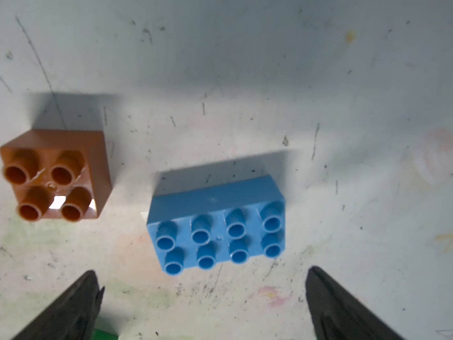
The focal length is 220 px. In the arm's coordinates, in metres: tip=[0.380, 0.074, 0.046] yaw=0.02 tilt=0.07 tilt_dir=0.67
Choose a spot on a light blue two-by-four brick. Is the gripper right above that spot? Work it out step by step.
Light blue two-by-four brick: at (216, 224)
Where the gripper would land: (197, 254)
Gap right in the picture ≈ 0.009 m
Gap up in the picture ≈ 0.015 m
Picture right, in the arm's axes = (cos(yaw), sin(yaw)) = (cos(0.02), sin(0.02)) = (1.000, 0.020)
Picture up, in the arm's axes = (-sin(yaw), cos(yaw)) = (-0.020, 1.000)
Move = gap right × picture right + gap up × picture up = 0.009 × (1.000, 0.020) + 0.015 × (-0.020, 1.000) = (0.009, 0.015) m
New position = tip + move = (0.380, 0.074) + (0.009, 0.015) = (0.389, 0.089) m
Distance to move = √(0.009² + 0.015²) = 0.017 m
Lined up (within 0.02 m)? 0.017 < 0.02, so yes
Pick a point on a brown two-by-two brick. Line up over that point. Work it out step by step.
Brown two-by-two brick: at (53, 174)
Where the gripper would land: (197, 254)
Gap right in the picture ≈ -0.055 m
Gap up in the picture ≈ 0.044 m
Picture right, in the arm's axes = (cos(yaw), sin(yaw)) = (cos(0.02), sin(0.02)) = (1.000, 0.020)
Picture up, in the arm's axes = (-sin(yaw), cos(yaw)) = (-0.020, 1.000)
Move = gap right × picture right + gap up × picture up = -0.055 × (1.000, 0.020) + 0.044 × (-0.020, 1.000) = (-0.056, 0.043) m
New position = tip + move = (0.380, 0.074) + (-0.056, 0.043) = (0.324, 0.117) m
Distance to move = √((-0.056)² + 0.043²) = 0.071 m
Lined up already (within 0.02 m)? 0.071 ≥ 0.02, so no
